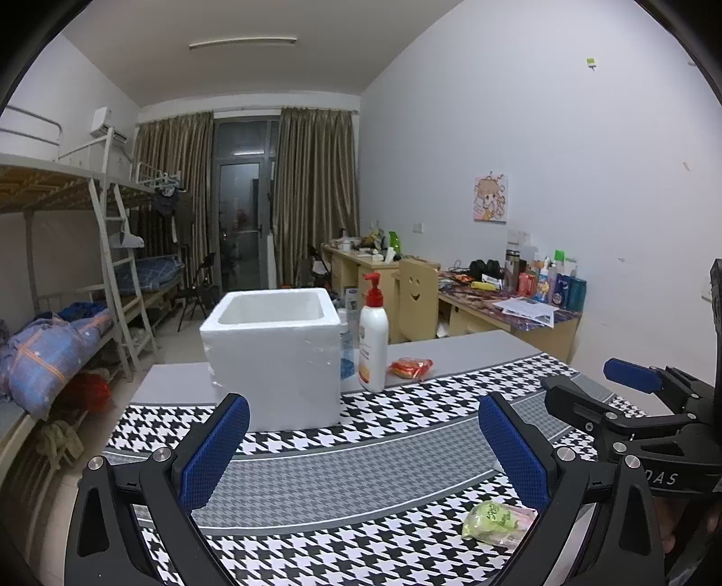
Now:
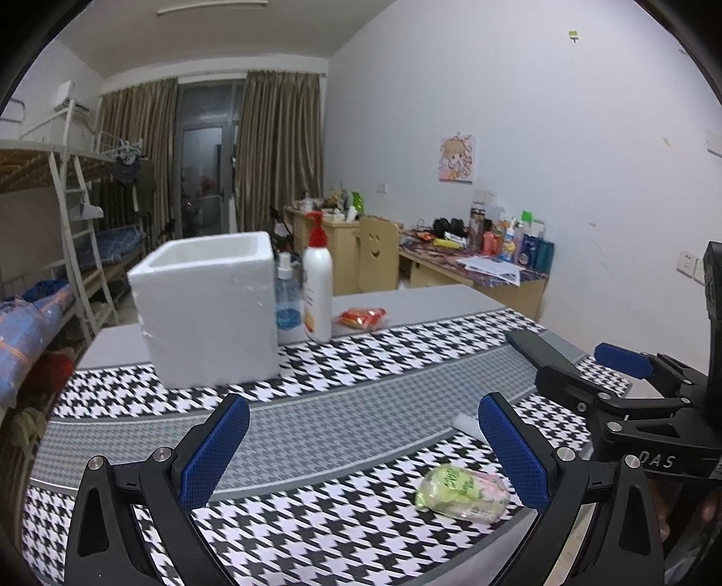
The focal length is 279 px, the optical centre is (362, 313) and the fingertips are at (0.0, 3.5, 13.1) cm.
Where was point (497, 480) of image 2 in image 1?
[529, 513]
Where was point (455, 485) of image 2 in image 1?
[495, 517]
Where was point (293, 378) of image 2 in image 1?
[352, 426]
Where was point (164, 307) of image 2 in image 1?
[233, 360]
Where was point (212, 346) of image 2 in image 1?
[280, 397]
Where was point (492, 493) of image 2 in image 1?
[525, 523]
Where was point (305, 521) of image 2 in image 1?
[369, 549]
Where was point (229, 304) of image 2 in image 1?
[299, 361]
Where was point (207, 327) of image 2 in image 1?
[277, 381]
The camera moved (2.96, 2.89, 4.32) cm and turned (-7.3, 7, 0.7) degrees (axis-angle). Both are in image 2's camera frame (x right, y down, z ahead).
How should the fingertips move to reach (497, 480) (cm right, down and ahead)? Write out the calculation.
Match in image 1: (529, 513)
Lens distortion: too large to triangulate
Depth ≈ 20.7 cm
Right of the camera ≈ 12.7 cm
Down from the camera ≈ 15.8 cm
From the fingertips = (right, down, depth) − fingertips = (12.7, 15.8, 20.7) − (0.0, 3.5, 13.1) = (12.7, 12.3, 7.6) cm
Between the fingers? no
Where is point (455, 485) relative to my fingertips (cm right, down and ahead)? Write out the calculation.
Match in image 1: (495, 517)
Lens distortion: too large to triangulate
Depth ≈ 18.9 cm
Right of the camera ≈ 7.6 cm
Down from the camera ≈ 14.2 cm
From the fingertips = (right, down, depth) − fingertips = (7.6, 14.2, 18.9) − (0.0, 3.5, 13.1) = (7.6, 10.7, 5.8) cm
Between the fingers? no
